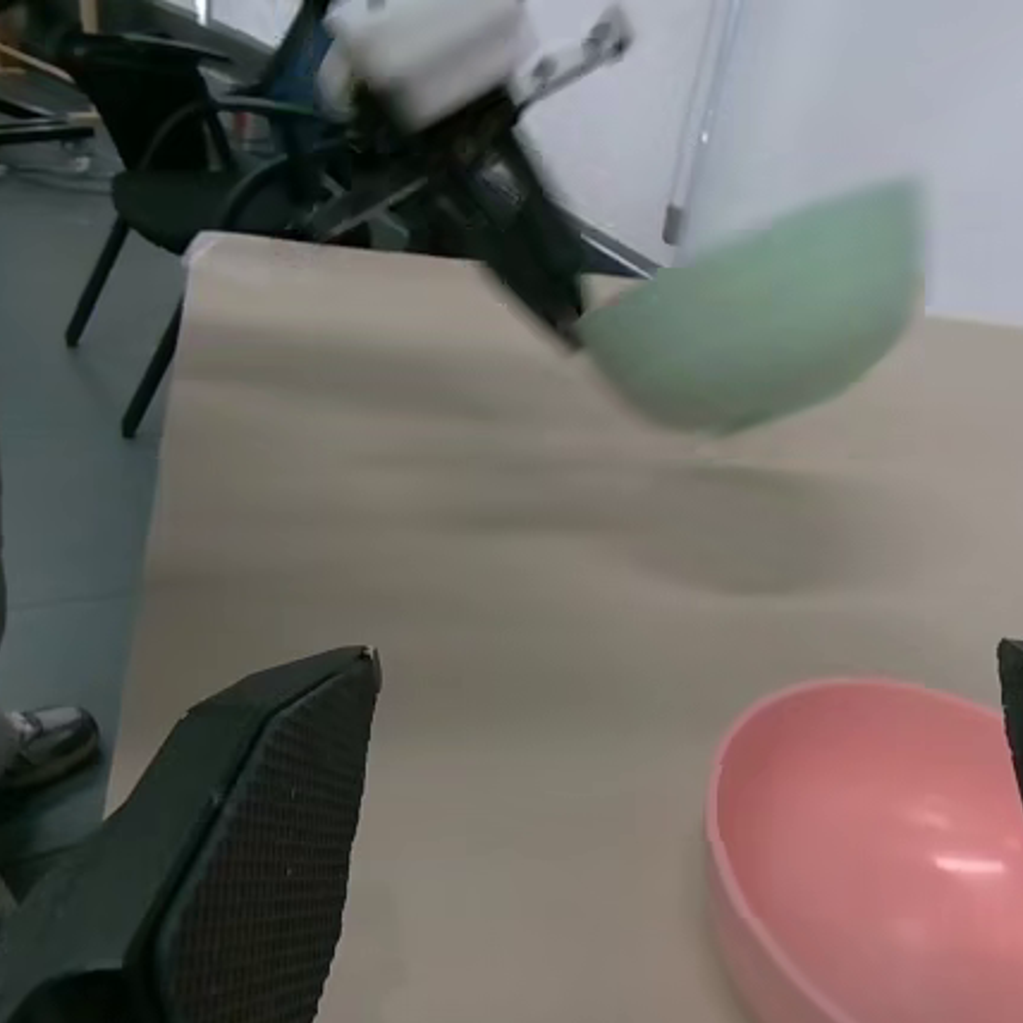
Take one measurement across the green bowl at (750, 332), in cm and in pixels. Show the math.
Real size ≈ 12.1 cm
Edges: (618, 390), (921, 259)
Size in pixels = √((921 - 618)² + (390 - 259)²) = 330 px
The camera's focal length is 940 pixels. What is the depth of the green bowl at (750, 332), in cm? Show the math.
Distance from the camera = focal length · real size / size in pixels = 940 · 12.1 / 330 = 34.5 cm
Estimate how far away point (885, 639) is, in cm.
39.9
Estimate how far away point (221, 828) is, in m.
0.07
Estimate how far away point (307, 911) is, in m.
0.08
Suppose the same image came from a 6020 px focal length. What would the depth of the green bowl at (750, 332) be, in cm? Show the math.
Distance from the camera = focal length · real size / size in pixels = 6020 · 12.1 / 330 = 220.7 cm
